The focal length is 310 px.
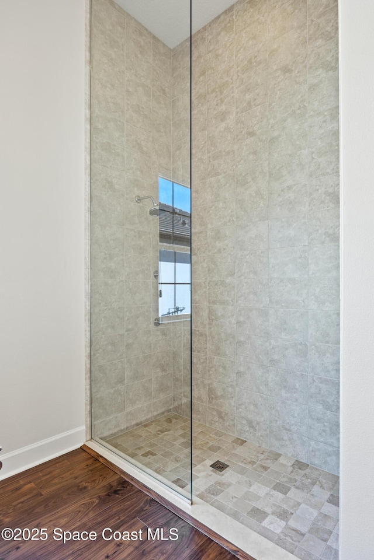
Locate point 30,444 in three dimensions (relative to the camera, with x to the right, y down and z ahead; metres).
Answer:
(-0.94, 1.00, 1.88)

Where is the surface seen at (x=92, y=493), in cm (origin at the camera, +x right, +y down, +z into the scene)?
(-50, 112, 163)

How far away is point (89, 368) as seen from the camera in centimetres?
220

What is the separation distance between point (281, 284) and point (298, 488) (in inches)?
46.7

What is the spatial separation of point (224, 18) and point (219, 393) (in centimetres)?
293

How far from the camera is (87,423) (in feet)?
7.13

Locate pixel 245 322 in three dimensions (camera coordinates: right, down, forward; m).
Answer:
(0.43, 0.31, 2.29)

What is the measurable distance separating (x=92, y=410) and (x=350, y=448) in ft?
5.68

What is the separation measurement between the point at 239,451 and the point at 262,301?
3.39 ft

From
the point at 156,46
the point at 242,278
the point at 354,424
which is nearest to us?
the point at 354,424

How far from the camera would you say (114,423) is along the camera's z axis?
2059mm

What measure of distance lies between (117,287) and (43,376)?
0.72 metres

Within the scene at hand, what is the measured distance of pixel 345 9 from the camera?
99 cm

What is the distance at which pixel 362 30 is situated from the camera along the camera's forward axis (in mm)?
958

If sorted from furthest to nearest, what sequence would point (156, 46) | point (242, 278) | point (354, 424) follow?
point (242, 278), point (156, 46), point (354, 424)

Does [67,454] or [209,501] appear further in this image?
[67,454]

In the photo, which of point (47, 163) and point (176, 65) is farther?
point (47, 163)

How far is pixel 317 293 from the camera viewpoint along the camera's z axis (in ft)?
6.33

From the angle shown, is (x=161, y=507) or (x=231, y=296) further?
(x=231, y=296)

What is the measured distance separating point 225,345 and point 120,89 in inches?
76.3

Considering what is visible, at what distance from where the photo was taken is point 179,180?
1.60 meters

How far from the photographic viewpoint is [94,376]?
2162 millimetres

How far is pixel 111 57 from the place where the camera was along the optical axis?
208 centimetres
